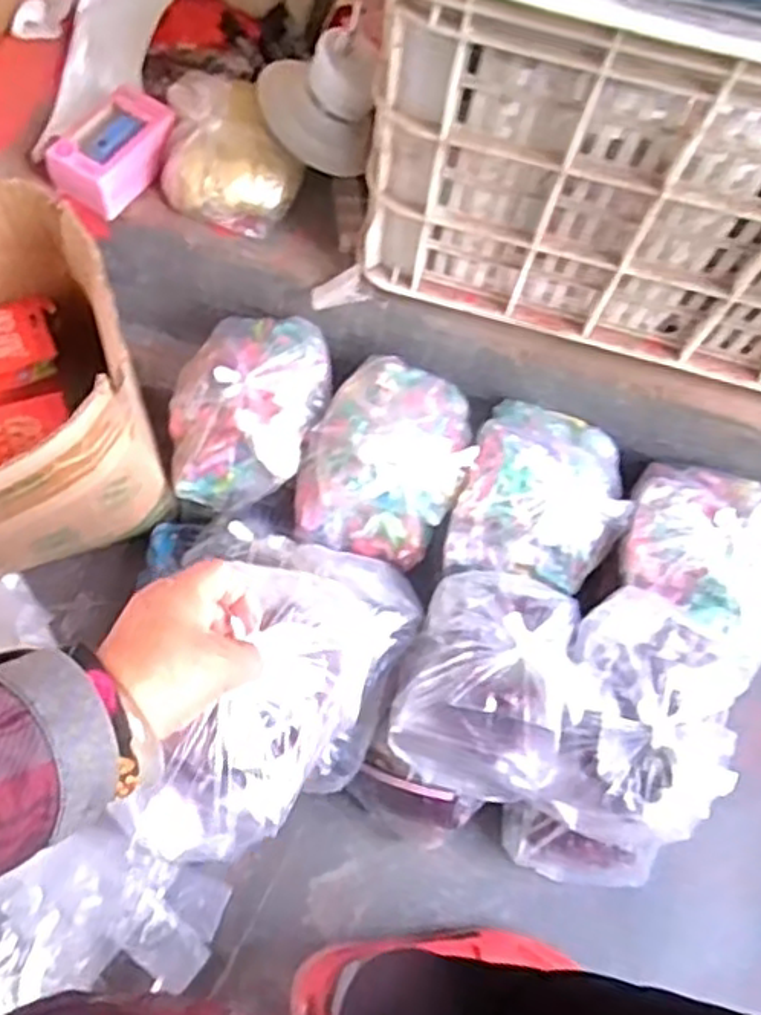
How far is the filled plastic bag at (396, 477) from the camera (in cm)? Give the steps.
Edge pixels: (425, 370), (340, 549)
True size ≈ 17.5 cm
Apparent size = √((425 − 340)² + (549 − 370)²) = 198 px
Focal length ≈ 850 px
Distance = focal length × true size ÷ apparent size = 850 × 17.5 ÷ 198 = 75.1 cm
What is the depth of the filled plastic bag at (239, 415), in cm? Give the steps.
Edge pixels: (227, 317), (227, 512)
True size ≈ 17.8 cm
Apparent size = 512 − 317 = 195 px
Distance = focal length × true size ÷ apparent size = 850 × 17.8 ÷ 195 = 77.6 cm
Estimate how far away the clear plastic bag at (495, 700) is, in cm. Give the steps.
Edge pixels: (511, 573), (461, 797)
True size ≈ 17.1 cm
Apparent size = √((511 − 461)² + (797 − 573)²) = 230 px
Distance = focal length × true size ÷ apparent size = 850 × 17.1 ÷ 230 = 63.2 cm
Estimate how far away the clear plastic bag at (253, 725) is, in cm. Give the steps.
Edge pixels: (327, 579), (182, 862)
True size ≈ 18.6 cm
Apparent size = √((327 − 182)² + (862 − 579)²) = 318 px
Distance = focal length × true size ÷ apparent size = 850 × 18.6 ÷ 318 = 49.7 cm
